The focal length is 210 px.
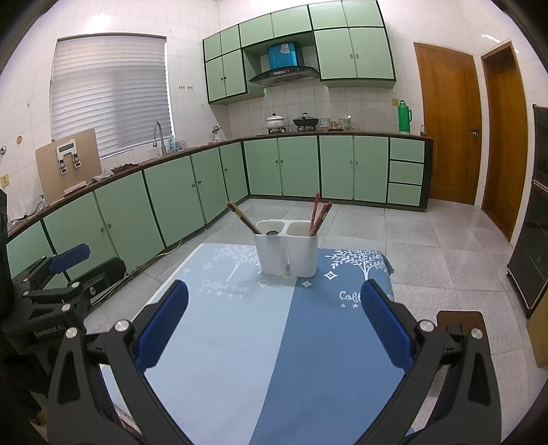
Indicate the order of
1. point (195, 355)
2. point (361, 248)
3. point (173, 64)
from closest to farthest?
point (195, 355), point (361, 248), point (173, 64)

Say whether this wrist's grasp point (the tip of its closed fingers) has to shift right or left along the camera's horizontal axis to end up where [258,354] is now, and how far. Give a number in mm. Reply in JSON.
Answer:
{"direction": "left", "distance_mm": 30}

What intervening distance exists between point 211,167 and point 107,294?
1.528 metres

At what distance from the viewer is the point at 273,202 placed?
2.490m

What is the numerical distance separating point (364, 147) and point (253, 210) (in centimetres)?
135.3

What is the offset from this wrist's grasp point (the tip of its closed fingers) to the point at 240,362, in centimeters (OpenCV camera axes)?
(-6.2, 20.8, 18.0)

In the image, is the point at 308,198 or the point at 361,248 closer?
the point at 361,248

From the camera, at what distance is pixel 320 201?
232.0cm

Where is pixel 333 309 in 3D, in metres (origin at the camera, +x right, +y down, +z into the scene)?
(0.123, 0.178, 0.400)

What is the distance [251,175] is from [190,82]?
153.1cm

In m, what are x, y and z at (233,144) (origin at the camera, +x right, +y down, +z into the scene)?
(-0.478, -0.918, 2.279)

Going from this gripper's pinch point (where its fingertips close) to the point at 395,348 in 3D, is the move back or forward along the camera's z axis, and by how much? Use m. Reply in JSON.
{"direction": "back", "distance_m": 0.063}

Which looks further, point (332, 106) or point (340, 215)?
point (332, 106)

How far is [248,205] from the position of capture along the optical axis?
2498 mm

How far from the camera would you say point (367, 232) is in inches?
63.96

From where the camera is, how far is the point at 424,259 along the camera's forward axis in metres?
1.189

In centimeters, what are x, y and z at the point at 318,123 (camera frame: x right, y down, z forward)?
(50.4, -117.8, 221.7)

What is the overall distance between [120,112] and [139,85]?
391 mm

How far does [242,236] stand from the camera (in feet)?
5.905

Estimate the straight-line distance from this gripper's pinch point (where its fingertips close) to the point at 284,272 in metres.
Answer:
0.408

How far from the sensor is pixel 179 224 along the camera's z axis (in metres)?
1.716

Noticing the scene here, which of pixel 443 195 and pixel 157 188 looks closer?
pixel 157 188

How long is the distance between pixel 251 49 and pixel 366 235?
8.310ft

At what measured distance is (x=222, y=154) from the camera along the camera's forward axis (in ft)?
7.006

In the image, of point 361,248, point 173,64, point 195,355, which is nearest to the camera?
point 195,355

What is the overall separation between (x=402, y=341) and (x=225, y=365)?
344 mm

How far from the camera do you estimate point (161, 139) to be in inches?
71.16
